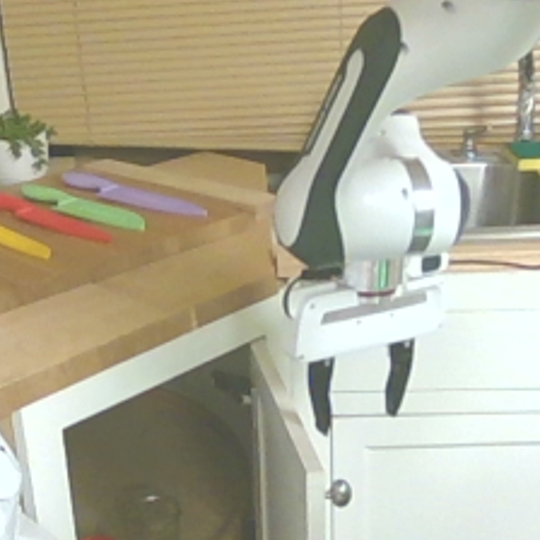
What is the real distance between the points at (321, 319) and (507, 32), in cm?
37.9
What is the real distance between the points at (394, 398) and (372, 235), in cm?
29.2
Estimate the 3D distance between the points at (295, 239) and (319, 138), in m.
0.10
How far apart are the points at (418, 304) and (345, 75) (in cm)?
35.0
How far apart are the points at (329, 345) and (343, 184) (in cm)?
23.7
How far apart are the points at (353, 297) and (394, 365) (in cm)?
11.9
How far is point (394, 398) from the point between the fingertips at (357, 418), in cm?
4.7
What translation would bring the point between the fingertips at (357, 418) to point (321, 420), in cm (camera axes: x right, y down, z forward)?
-4.4, 0.0, -2.1
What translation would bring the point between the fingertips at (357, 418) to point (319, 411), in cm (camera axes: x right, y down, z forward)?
-4.7, -1.1, -2.4
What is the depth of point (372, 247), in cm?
86.7
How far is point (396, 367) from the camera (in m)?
1.07
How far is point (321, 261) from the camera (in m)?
0.87
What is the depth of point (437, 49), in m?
0.72
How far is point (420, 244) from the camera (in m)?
0.88
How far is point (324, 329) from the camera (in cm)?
99.6
